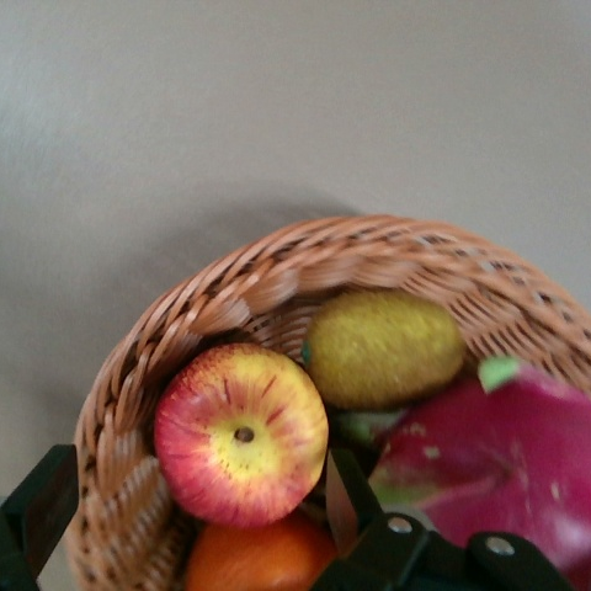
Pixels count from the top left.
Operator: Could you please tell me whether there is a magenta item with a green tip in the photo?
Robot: Yes, there is a magenta item with a green tip on the right.
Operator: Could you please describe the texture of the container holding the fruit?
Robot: It has a woven, wicker-like texture.
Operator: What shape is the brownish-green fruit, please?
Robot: Oval, like an egg
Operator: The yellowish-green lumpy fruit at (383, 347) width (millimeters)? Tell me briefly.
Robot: Approximately 66 mm.
